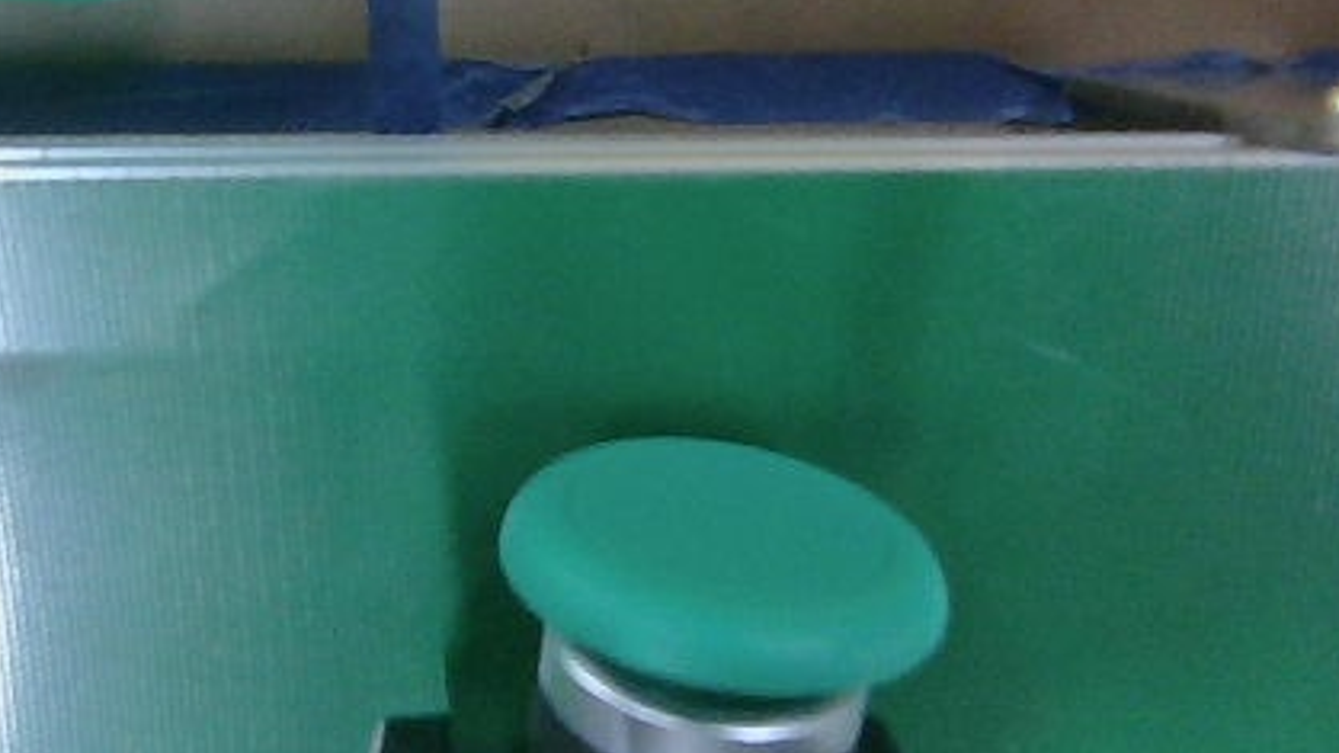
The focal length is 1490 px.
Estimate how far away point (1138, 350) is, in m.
0.146
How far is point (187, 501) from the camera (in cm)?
15.4
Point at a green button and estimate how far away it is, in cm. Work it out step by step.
Position in the image: (709, 565)
Edges: (504, 519), (945, 617)
Size in the image = √((945 − 504)² + (617 − 519)²) = 452 px
Physical size ≈ 4.0 cm
Distance from the camera = focal length × physical size ÷ size in the image = 1490 × 4.0 ÷ 452 = 13.2 cm
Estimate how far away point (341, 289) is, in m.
0.148
